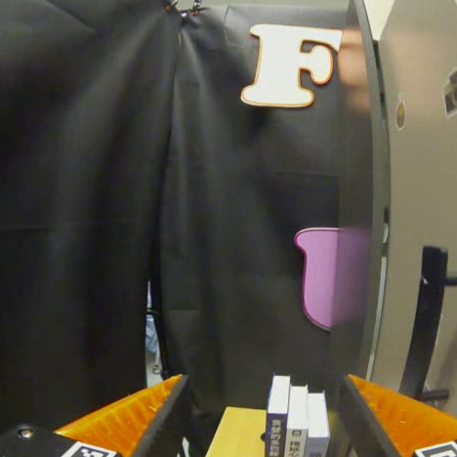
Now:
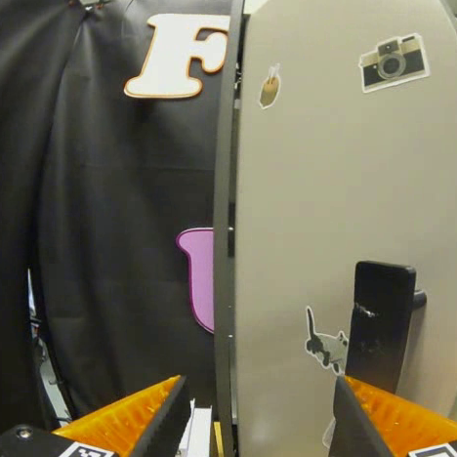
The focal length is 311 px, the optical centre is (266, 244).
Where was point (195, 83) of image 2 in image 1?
[307, 94]
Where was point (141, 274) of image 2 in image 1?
[258, 270]
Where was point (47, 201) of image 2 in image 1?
[168, 199]
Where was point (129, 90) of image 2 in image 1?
[245, 97]
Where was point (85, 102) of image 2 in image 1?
[199, 106]
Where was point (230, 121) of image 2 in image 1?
[382, 139]
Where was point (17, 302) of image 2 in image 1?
[140, 293]
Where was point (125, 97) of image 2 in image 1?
[242, 104]
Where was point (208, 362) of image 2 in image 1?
[322, 352]
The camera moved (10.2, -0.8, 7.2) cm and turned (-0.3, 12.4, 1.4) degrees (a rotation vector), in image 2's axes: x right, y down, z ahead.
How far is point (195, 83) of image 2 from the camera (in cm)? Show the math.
Same point in image 1: (307, 94)
Lens distortion: too large to triangulate
Depth by eye ≈ 59.8 cm
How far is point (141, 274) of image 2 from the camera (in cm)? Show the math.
Same point in image 1: (258, 270)
Lens distortion: too large to triangulate
Depth by eye ≈ 64.7 cm
